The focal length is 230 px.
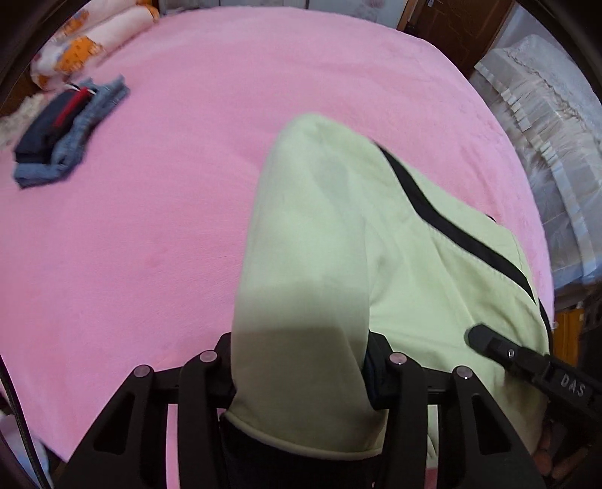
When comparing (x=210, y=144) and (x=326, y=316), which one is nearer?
(x=326, y=316)

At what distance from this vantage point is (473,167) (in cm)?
32.0

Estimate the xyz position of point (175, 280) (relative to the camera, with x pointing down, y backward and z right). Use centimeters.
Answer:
(2.5, -20.2, -12.1)

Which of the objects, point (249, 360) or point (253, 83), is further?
point (253, 83)

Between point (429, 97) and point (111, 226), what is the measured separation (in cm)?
66.7

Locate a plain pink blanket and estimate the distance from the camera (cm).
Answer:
(131, 245), 20.7 cm

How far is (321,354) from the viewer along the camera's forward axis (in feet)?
0.24

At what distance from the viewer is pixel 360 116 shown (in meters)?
0.32

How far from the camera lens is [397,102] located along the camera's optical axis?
35.5 cm

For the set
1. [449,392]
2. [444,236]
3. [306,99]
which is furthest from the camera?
[306,99]

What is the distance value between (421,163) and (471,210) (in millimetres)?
105

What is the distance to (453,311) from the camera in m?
0.20

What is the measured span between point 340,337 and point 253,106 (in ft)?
1.14

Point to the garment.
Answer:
(320, 233)

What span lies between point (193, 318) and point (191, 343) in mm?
24

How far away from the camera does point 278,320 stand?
0.08 meters

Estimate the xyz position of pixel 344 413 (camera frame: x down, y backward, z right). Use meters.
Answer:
(0.052, -0.063, 0.015)

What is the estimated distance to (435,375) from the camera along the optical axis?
6.6 centimetres

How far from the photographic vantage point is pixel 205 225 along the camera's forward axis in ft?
0.73
